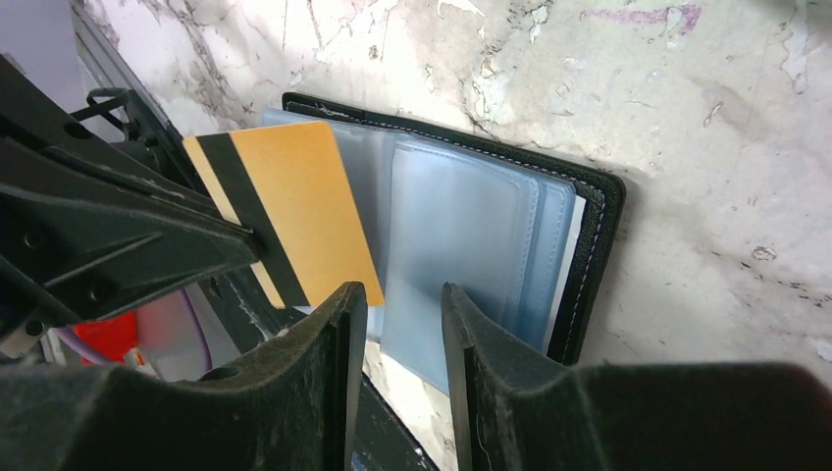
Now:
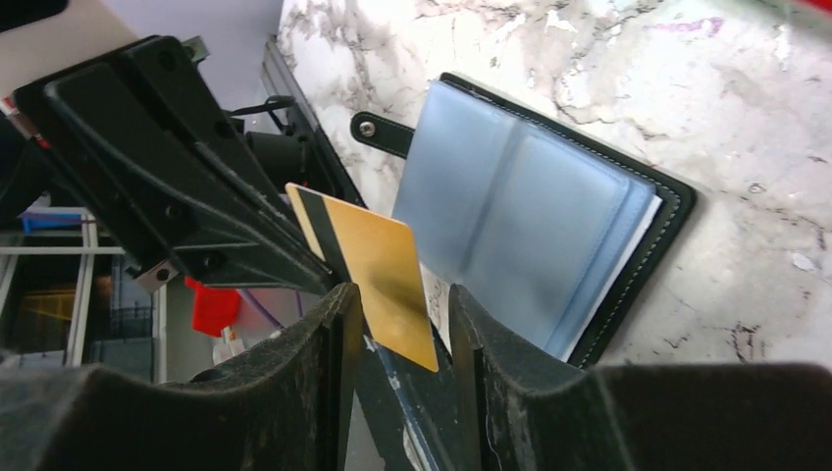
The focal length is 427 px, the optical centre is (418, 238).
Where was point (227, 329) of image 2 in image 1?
[132, 352]
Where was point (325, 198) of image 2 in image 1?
moved
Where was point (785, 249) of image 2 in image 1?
[806, 334]
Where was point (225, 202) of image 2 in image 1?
moved
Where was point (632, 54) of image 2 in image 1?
[568, 53]
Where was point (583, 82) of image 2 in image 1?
[502, 89]
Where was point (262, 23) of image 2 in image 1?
out of view
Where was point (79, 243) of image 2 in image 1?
out of view
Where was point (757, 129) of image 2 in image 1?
[761, 174]
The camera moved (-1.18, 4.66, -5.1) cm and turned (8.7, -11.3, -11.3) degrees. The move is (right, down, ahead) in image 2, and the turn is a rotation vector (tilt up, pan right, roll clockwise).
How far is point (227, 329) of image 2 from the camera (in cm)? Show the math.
In image 1: (132, 352)
Lens distortion: small
With the camera's turn undone = (132, 352) rotated by (-8.7, 11.3, 11.3) degrees = (211, 360)
Shift in y = 360 - 329 = 31 px
Pixels from centre = 360 - 238 = 122 px
Depth = (focal length * move down - pixels from centre * move ahead) / shift = (427 * 4.66 - 122 * (-5.1)) / 31 = (1989.82 - (-622.2)) / 31 = 2612.02 / 31 = 84.3 cm
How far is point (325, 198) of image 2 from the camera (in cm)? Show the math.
In image 1: it moved, so can't triangulate
Depth ≈ 13.8 cm
